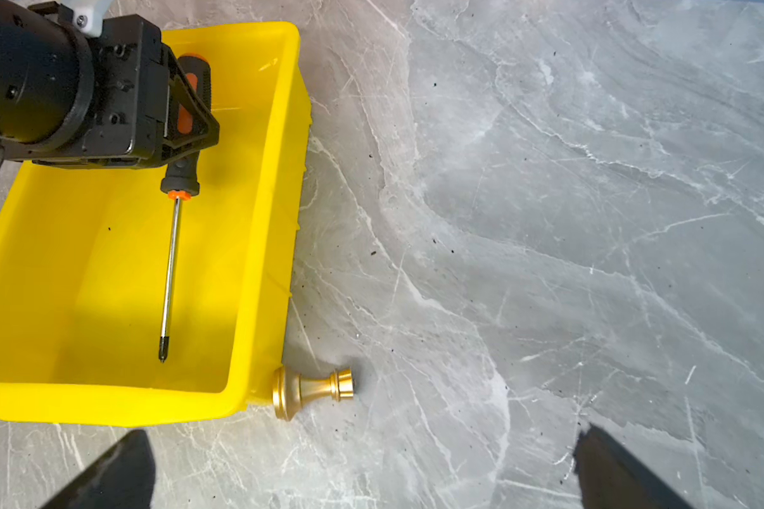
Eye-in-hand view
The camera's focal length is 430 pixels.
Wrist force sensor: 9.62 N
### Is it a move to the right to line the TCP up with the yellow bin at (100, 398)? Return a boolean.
false

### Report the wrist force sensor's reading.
The wrist force sensor reads 9.62 N.

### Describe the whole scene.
A yellow plastic bin sits at the left on a grey marble-patterned surface, with a screwdriver inside it and a black mechanical device reaching over its handle. A small gold-coloured knob lies on the surface beside the bin's lower right corner. The rest of the surface is mostly bare, apart from small dark specks.

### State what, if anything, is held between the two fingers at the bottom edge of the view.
Nothing, they are empty

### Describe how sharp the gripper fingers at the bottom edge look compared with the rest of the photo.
Blurry, while the rest is sharp

